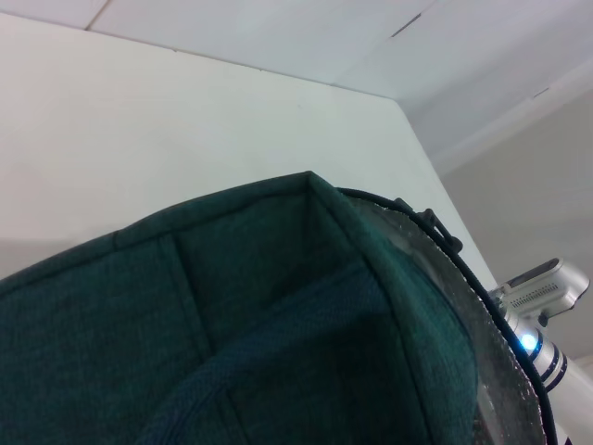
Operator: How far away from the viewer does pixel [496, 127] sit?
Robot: Around 1366 millimetres
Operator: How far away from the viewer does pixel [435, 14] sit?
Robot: Around 699 millimetres
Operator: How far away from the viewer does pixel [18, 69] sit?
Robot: Around 394 millimetres
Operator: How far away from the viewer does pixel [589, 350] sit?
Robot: Around 1578 millimetres
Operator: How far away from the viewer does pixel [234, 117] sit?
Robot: Around 566 millimetres
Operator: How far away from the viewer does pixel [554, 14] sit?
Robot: Around 847 millimetres
